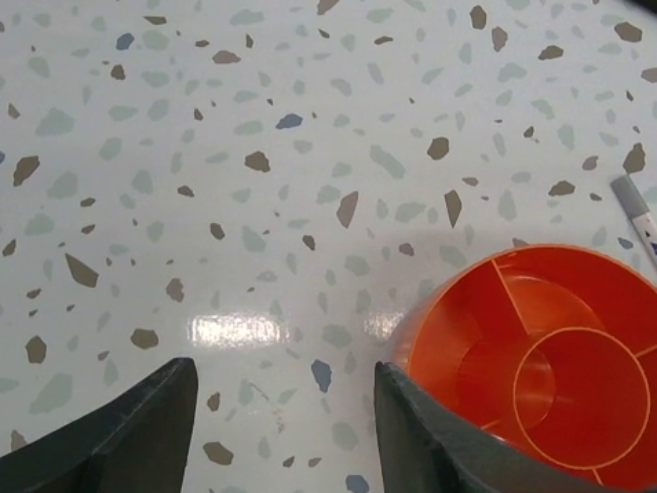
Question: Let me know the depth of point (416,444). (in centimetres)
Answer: 9.2

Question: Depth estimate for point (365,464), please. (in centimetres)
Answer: 33.9

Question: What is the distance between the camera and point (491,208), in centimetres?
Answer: 38.3

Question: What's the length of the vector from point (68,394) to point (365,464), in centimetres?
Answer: 20.4

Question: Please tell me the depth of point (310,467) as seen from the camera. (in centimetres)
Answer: 33.9

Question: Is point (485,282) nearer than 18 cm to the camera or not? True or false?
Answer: False.

